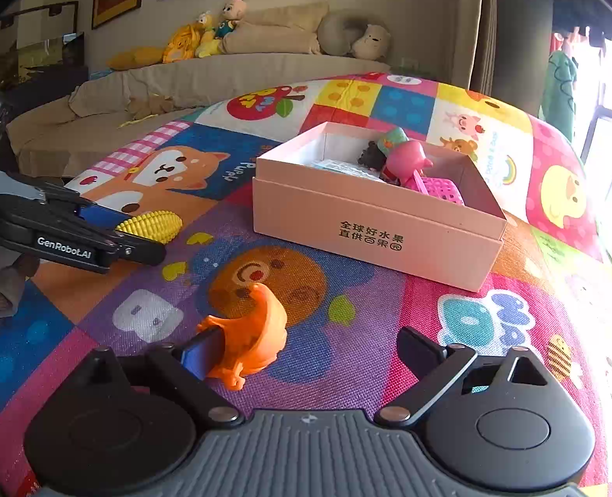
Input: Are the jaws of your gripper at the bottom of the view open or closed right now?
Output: They are open.
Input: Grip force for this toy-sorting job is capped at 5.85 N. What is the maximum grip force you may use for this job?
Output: 5.85 N
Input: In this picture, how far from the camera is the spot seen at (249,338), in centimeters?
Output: 11.9 centimeters.
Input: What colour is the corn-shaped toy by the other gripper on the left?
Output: The corn-shaped toy is yellow.
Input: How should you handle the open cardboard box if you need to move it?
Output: Grip it gently and keep it level so the walls don't crush and the things inside don't spill.
